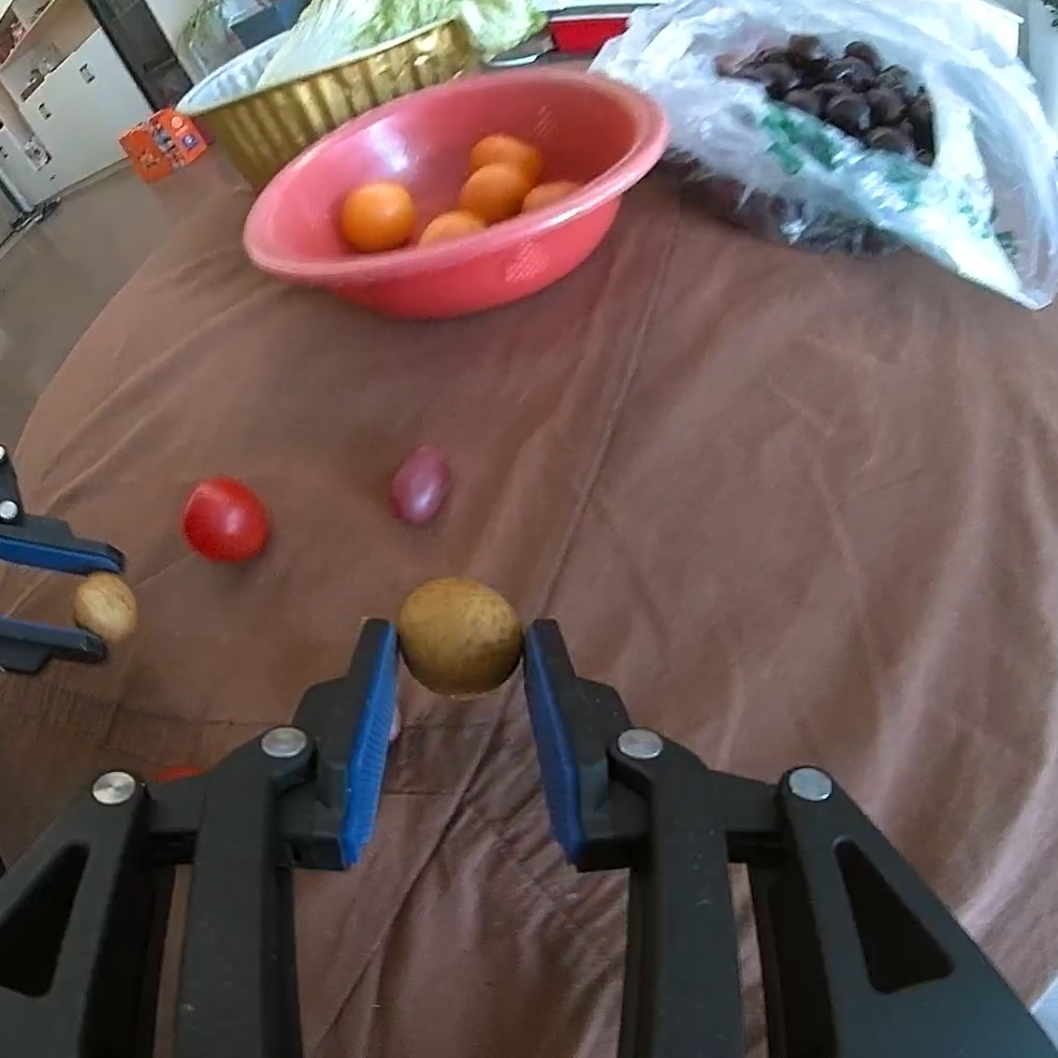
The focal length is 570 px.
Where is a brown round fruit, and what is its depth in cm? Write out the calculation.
Pixel: (458, 629)
Endpoints: (459, 578), (459, 697)
Size in the image = 697 − 578 = 119 px
Real size ≈ 2.6 cm
Depth = focal length × real size ÷ size in the image = 570 × 2.6 ÷ 119 = 12.5 cm
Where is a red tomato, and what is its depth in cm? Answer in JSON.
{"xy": [224, 519], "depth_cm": 18.6}
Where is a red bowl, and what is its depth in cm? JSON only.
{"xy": [599, 135], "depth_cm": 23.5}
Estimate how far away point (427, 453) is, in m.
0.19
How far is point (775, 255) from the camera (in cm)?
20.8
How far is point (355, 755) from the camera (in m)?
0.08
